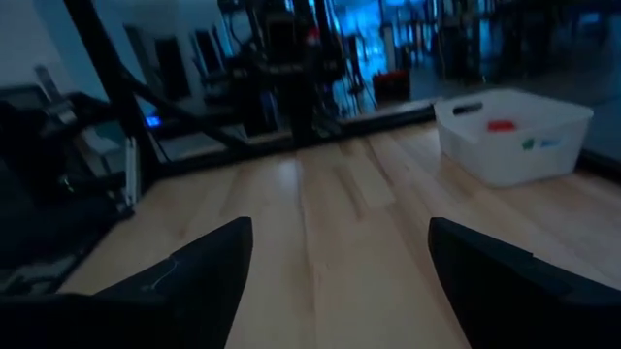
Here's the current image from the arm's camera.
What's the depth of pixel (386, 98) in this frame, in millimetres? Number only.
3613

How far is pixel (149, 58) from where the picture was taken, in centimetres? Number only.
342.6

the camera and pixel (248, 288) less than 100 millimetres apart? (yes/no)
no

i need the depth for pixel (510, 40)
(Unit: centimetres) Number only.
372.3

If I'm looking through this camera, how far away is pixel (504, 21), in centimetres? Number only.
364.4

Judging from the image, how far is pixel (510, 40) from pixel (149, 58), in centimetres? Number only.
417.1

